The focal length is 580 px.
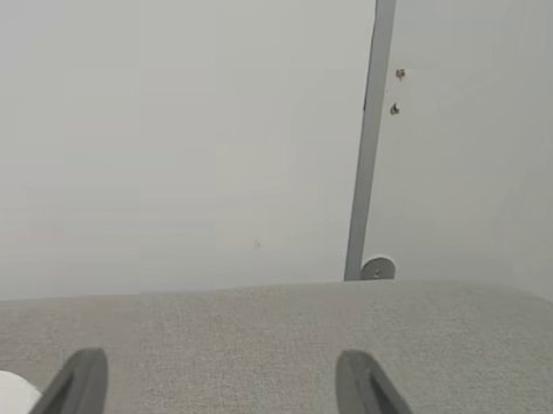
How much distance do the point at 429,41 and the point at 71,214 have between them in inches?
15.84

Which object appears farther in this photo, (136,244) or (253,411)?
(136,244)

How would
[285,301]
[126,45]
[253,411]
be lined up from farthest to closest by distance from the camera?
[126,45] > [285,301] > [253,411]

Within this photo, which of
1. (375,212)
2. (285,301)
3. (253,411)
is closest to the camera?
(253,411)

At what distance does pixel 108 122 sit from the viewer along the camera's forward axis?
550 mm

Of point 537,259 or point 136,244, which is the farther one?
point 537,259

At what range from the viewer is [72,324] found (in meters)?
0.39

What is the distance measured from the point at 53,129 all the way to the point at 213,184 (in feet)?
0.53

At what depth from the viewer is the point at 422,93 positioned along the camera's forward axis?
0.66 m

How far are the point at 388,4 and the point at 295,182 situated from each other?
0.599 ft

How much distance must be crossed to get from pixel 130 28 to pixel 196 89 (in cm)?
7.6

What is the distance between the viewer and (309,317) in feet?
1.36

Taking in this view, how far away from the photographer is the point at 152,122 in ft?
1.83

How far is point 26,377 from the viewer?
0.33 m

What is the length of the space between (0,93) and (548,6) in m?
0.54

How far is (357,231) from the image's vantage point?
0.67 m

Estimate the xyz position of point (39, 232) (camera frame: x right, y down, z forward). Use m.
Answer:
(-0.241, 0.024, 0.576)

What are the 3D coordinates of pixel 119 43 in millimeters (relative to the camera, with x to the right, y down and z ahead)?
(-138, -142, 528)

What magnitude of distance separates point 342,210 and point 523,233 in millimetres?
266

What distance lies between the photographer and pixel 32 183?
21.92 inches

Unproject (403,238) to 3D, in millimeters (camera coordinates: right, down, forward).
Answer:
(153, 40, 726)

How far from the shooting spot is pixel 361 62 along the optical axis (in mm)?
574

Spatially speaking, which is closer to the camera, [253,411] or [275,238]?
[253,411]
